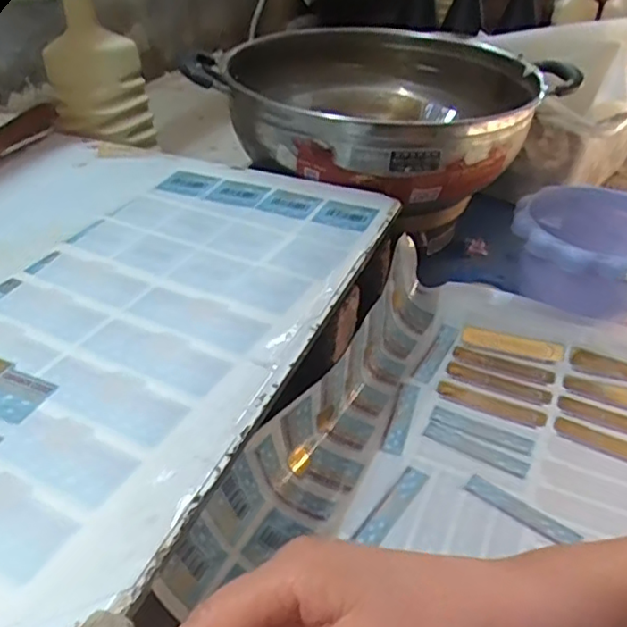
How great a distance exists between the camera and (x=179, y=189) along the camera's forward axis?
22.28 inches

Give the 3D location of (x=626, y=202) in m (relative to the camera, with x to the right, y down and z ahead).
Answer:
(0.313, -0.111, 0.623)

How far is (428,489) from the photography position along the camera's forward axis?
464 mm

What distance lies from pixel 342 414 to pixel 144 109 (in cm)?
40.8

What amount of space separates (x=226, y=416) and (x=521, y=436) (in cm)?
28.3

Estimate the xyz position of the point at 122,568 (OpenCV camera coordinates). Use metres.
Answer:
(-0.084, 0.113, 0.275)

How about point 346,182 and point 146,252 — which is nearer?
point 146,252

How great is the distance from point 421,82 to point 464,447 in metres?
0.481

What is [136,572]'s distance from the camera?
0.274 metres

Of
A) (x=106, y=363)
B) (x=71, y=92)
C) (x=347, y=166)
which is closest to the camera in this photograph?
(x=106, y=363)

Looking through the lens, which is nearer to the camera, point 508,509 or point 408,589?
point 408,589

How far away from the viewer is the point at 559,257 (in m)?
0.552

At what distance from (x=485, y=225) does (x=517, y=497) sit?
40.7cm

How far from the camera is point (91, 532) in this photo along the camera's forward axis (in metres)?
0.288

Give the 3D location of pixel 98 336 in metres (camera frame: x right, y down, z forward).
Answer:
(-0.138, 0.015, 0.399)

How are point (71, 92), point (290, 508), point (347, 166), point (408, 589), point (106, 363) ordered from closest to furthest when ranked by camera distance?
point (408, 589), point (106, 363), point (290, 508), point (347, 166), point (71, 92)

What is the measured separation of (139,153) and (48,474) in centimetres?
40.3

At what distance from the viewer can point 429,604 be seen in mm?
217

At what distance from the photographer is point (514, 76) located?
0.678 meters

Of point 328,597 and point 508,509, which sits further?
point 508,509

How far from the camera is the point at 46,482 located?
308mm

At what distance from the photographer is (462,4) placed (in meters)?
1.126

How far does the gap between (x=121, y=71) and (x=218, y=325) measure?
0.388 meters
